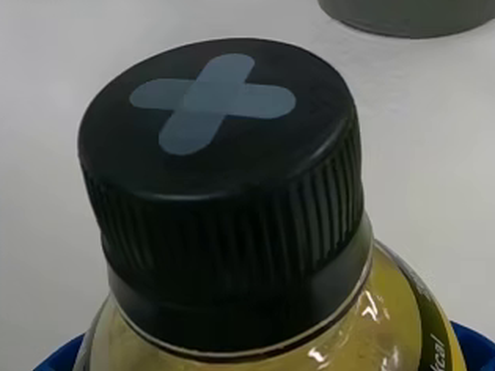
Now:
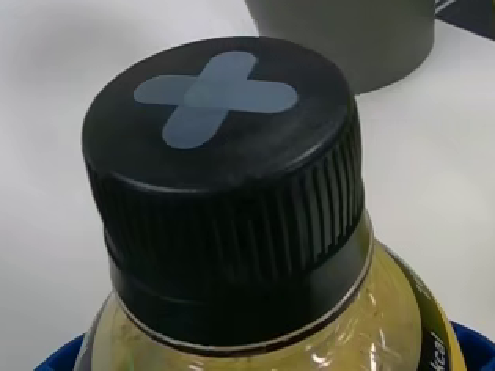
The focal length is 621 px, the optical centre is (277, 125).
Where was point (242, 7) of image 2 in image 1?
out of view
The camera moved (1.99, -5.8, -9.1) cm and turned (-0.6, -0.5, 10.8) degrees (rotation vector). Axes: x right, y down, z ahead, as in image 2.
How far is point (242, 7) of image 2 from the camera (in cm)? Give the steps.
Match in image 1: out of view, so can't triangulate
Estimated depth ≈ 72.7 cm
